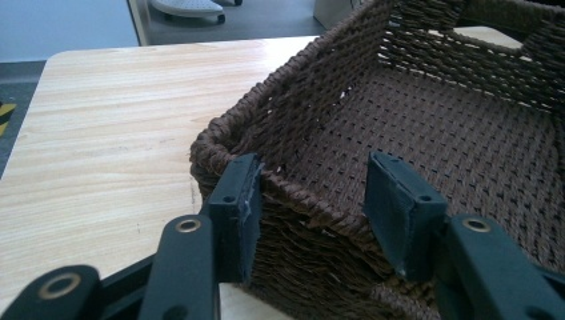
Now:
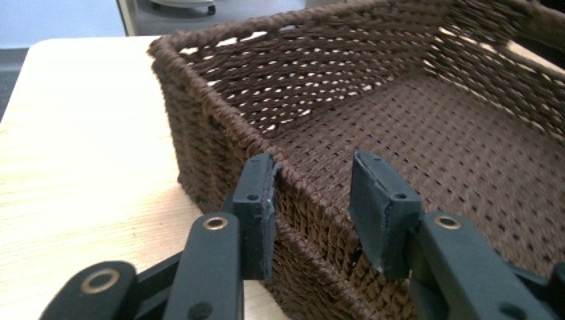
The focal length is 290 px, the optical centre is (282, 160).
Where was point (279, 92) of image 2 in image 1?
moved
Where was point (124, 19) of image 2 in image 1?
[137, 30]
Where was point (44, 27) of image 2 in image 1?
[63, 40]
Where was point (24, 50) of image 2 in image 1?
[42, 62]
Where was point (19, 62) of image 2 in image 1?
[38, 73]
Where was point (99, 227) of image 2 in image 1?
[107, 223]
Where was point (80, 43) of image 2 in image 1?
[93, 54]
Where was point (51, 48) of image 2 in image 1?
[67, 59]
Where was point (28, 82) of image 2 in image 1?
[46, 91]
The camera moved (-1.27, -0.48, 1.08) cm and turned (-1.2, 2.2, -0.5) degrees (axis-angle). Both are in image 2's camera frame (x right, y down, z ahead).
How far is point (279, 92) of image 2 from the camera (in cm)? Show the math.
Match in image 1: it moved, so can't triangulate
Depth ≈ 26.2 cm
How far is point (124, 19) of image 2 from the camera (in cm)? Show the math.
Match in image 1: (137, 30)
Lens distortion: small
With the camera's turn undone = (137, 30) rotated by (1.2, -2.2, 0.5) degrees = (122, 19)
Parallax in x = 122 - 124 = -2 px, too small to triangulate
Depth ≈ 126.7 cm
